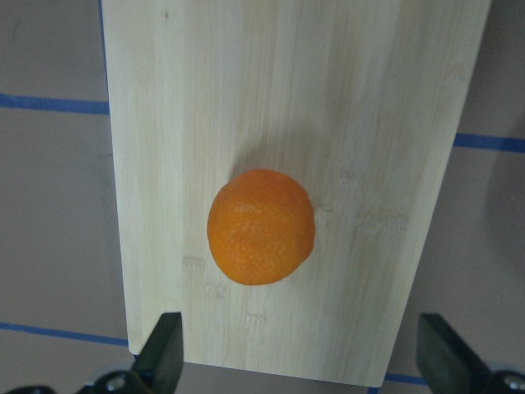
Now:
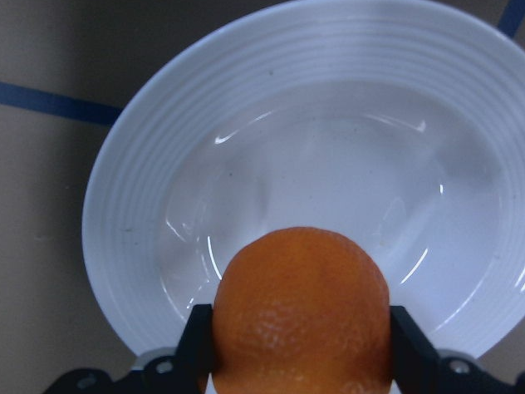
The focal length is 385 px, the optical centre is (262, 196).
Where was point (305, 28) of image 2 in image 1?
out of view
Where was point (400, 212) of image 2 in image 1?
out of view
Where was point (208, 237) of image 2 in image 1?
out of view
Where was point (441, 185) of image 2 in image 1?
out of view
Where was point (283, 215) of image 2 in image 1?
out of view
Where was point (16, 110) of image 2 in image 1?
[496, 156]
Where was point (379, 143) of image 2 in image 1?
out of view
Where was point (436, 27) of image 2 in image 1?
out of view
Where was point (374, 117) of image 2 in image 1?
out of view
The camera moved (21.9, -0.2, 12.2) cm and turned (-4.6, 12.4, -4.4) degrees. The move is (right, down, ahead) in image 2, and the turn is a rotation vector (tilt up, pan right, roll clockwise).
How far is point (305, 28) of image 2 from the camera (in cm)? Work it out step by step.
Match in image 1: out of view, so can't triangulate
Depth by eye ≈ 13.3 cm
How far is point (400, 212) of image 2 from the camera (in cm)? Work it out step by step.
Match in image 1: out of view, so can't triangulate
Depth by eye ≈ 20.5 cm
